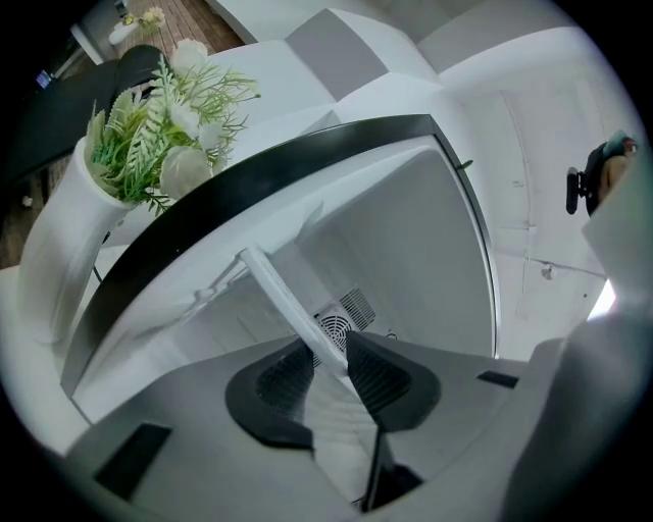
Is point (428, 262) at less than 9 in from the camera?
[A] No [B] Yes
[B] Yes

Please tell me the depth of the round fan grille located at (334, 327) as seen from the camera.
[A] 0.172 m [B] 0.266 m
[B] 0.266 m

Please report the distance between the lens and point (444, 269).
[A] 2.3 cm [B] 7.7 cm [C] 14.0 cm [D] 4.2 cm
[C] 14.0 cm

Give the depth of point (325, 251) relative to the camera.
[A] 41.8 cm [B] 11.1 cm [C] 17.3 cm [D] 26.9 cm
[D] 26.9 cm

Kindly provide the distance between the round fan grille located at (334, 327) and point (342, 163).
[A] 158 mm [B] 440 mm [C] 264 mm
[C] 264 mm

